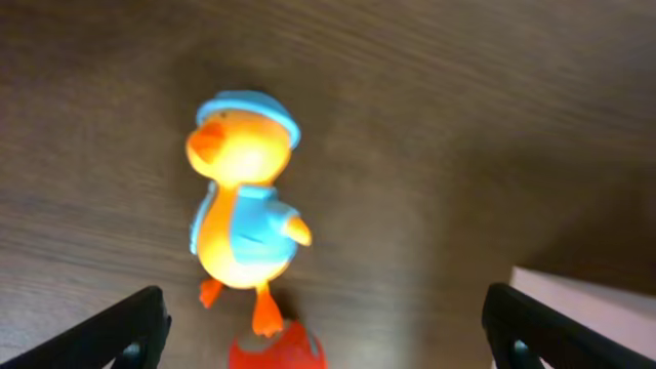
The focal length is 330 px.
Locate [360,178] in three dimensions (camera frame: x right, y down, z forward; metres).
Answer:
(0.021, -0.004, 0.221)

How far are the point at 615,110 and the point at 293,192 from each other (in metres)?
0.250

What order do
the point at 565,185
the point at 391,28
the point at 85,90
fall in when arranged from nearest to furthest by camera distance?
1. the point at 85,90
2. the point at 391,28
3. the point at 565,185

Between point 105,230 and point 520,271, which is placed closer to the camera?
point 105,230

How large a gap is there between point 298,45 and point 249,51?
0.103 ft

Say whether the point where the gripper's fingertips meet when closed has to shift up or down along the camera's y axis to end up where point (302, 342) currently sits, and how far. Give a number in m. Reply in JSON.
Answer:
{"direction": "down", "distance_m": 0.052}

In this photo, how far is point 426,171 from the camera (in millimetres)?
228

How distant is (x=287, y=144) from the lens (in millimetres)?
176

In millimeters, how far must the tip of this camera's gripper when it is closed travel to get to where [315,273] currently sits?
124

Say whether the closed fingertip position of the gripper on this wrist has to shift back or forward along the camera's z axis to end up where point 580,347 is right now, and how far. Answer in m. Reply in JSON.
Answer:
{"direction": "back", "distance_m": 0.035}

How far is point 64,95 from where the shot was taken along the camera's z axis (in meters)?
0.194

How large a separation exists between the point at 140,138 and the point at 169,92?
0.108 feet

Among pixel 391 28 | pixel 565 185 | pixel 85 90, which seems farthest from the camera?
pixel 565 185

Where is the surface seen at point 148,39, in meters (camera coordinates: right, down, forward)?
(-0.109, -0.088, 0.200)

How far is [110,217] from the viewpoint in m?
0.198

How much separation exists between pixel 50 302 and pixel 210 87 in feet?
0.519

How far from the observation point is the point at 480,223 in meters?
0.234

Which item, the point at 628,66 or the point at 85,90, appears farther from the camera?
the point at 628,66

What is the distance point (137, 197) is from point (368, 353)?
17.8cm

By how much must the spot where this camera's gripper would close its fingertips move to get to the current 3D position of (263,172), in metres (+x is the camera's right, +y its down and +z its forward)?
(-0.032, -0.040, 0.073)

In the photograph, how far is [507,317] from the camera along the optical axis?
84 mm

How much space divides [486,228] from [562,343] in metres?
0.182

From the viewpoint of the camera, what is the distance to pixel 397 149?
0.736 ft

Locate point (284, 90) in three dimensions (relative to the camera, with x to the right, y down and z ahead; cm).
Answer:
(-2.8, -6.0, 21.3)

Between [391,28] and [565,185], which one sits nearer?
[391,28]

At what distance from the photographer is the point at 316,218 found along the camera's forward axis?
0.217m

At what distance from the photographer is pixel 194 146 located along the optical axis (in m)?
0.161
